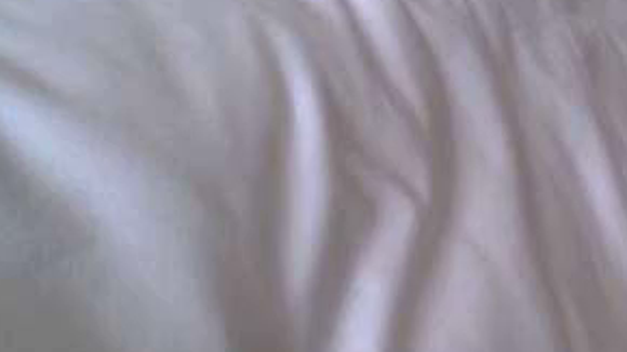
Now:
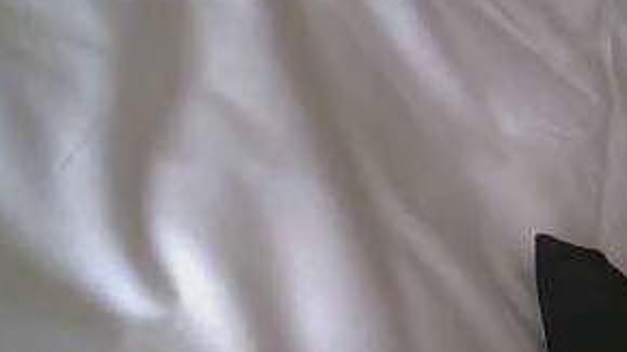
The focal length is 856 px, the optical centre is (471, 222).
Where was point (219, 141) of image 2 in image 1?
[483, 287]
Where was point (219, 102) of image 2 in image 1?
[483, 248]
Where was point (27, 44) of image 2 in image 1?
[363, 167]
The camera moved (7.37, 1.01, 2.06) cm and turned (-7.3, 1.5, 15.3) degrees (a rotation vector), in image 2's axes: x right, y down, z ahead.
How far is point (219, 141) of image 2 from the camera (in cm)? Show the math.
Match in image 1: (483, 287)
Lens distortion: small
With the camera's turn undone = (483, 287) rotated by (7.3, -1.5, -15.3) degrees = (463, 177)
Parallax in x = 463 - 219 = 244 px
Pixels from centre = 463 - 471 = -8 px
Depth = (focal length × move right - pixels from centre × move ahead) / parallax = (856 × 7.37 - (-8) × 2.06) / 244 = (6308.72 - (-16.48)) / 244 = 6325.2 / 244 = 25.9 cm
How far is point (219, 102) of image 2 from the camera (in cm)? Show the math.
Match in image 1: (483, 248)
Lens distortion: small
With the camera's turn undone = (483, 248) rotated by (7.3, -1.5, -15.3) degrees = (453, 139)
Parallax in x = 453 - 219 = 234 px
Pixels from centre = 453 - 471 = -18 px
Depth = (focal length × move right - pixels from centre × move ahead) / parallax = (856 × 7.37 - (-18) × 2.06) / 234 = (6308.72 - (-37.08)) / 234 = 6345.8 / 234 = 27.1 cm
